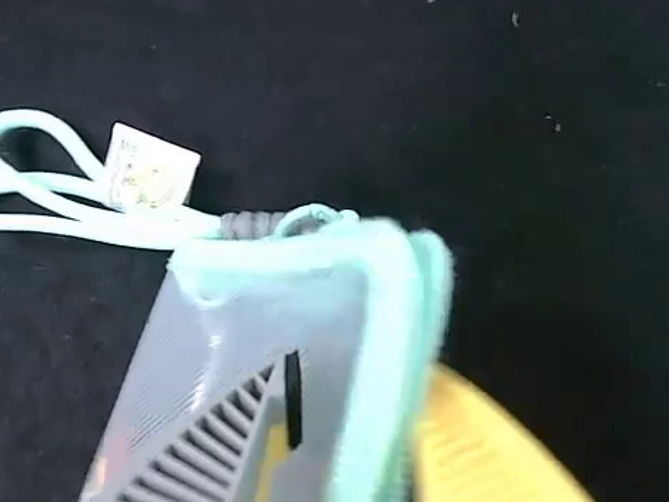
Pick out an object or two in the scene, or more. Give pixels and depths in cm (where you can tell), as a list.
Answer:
- pouch (283, 305)
- small white tag (151, 168): 22.0 cm

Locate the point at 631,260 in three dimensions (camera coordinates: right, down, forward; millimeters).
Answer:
(95, 3, 208)

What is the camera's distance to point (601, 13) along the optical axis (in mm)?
231

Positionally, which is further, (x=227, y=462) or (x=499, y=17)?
(x=499, y=17)

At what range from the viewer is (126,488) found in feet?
0.284

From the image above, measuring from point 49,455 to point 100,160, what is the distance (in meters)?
0.099

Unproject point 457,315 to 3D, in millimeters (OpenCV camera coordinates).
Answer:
(39, 21, 206)

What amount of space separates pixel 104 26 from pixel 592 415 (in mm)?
214

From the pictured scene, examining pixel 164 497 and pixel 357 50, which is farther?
pixel 357 50

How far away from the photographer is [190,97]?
0.232m

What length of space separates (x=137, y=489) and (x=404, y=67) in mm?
180

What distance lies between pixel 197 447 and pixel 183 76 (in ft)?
0.551

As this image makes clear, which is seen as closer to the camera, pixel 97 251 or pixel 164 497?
pixel 164 497

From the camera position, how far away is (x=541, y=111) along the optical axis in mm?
223

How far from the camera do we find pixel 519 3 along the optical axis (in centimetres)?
23.4

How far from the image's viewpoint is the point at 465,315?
206mm

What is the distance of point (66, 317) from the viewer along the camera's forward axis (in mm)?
215

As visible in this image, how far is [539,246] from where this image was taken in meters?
0.211
